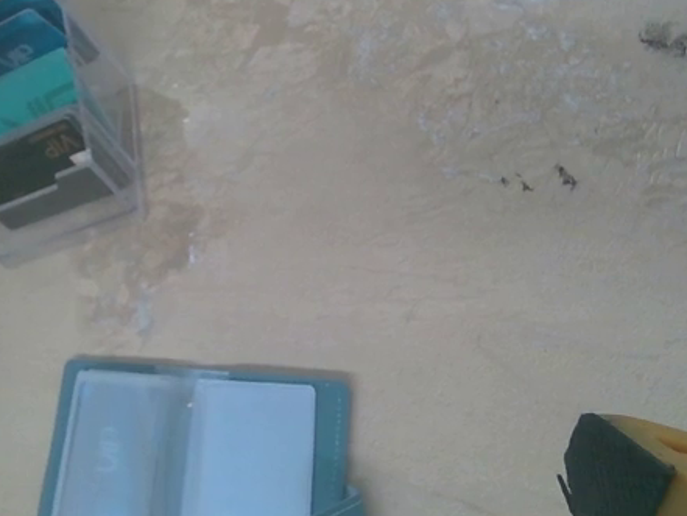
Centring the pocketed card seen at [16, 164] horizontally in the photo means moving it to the right.
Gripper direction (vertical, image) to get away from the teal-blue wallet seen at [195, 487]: up.
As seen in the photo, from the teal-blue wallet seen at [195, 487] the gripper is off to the right.
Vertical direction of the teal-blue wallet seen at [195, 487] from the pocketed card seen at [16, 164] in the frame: down
